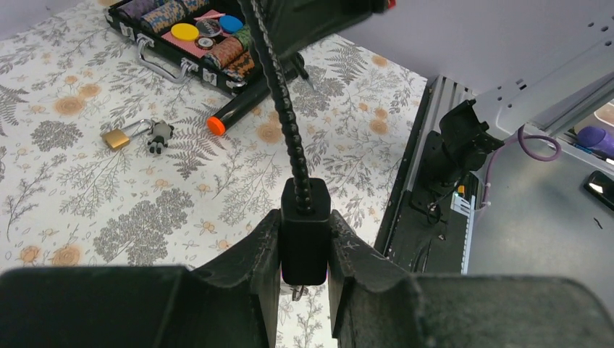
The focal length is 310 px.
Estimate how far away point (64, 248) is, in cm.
37.6
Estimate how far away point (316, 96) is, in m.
0.62
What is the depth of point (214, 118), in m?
0.49
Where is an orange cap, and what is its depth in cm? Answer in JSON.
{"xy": [216, 126], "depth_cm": 49.8}
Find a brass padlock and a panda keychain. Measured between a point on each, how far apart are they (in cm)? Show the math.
Brass padlock: pixel (116, 138), depth ≈ 45.9 cm
Panda keychain: pixel (163, 130), depth ≈ 48.3 cm
Difference in the image plane ≈ 6.1 cm
Depth difference = 48.3 - 45.9 = 2.4 cm
Distance = √(difference in the image plane² + depth difference²) = √(6.1² + 2.4²) = 6.6 cm
